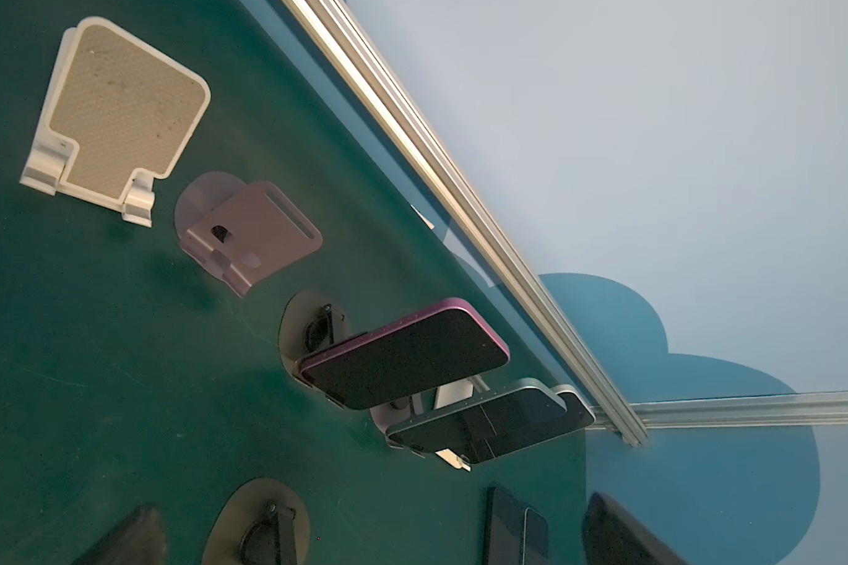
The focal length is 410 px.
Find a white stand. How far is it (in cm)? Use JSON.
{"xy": [119, 112], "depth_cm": 22.1}
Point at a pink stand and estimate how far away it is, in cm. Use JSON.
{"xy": [246, 230], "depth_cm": 27.5}
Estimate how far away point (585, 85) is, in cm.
38.7
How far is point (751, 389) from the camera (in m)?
0.66
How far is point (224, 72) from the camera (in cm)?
36.3
